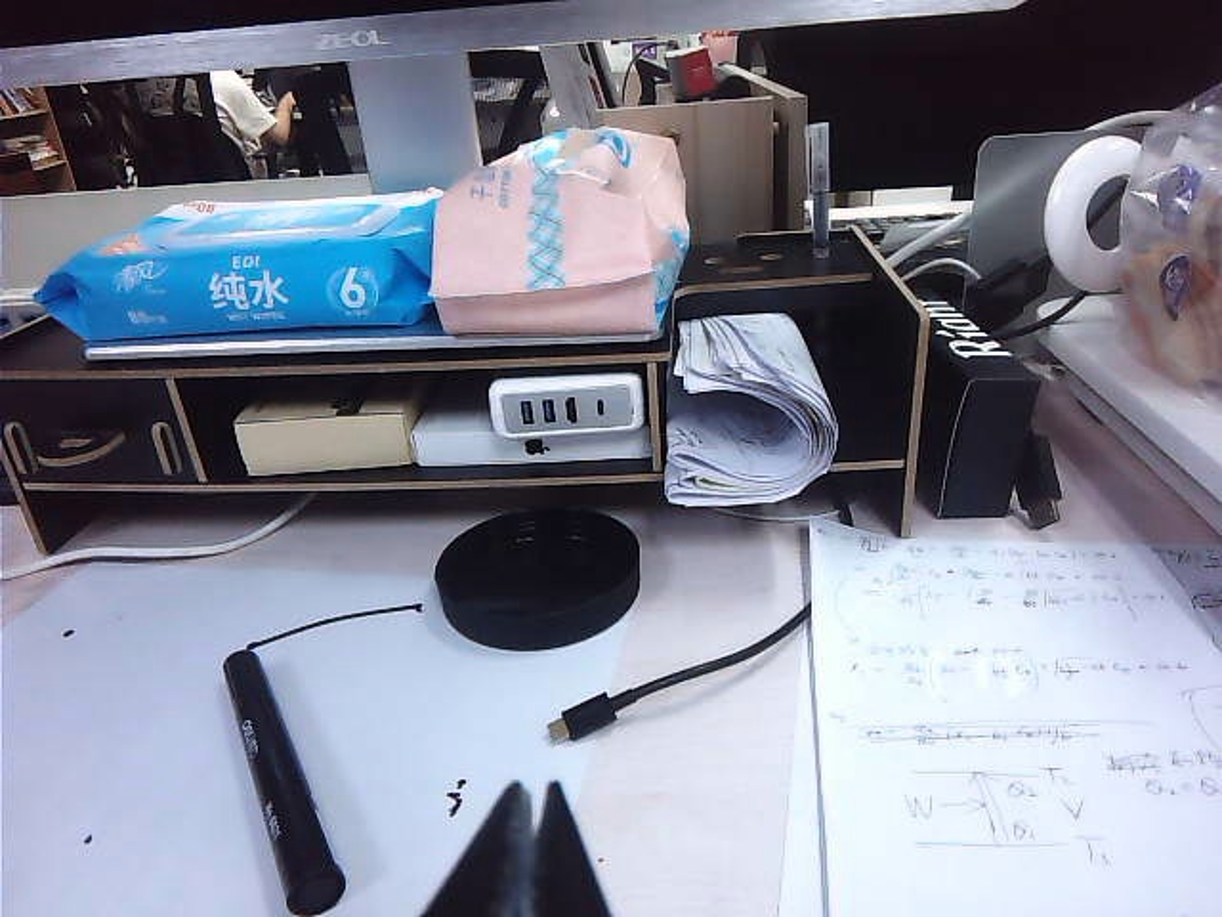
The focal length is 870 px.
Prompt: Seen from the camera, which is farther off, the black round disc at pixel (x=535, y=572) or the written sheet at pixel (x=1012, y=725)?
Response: black round disc

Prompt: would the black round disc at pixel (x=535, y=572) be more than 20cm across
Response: No.

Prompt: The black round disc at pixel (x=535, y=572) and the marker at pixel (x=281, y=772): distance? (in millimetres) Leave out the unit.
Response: 147

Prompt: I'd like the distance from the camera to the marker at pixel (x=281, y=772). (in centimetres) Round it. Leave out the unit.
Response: 31

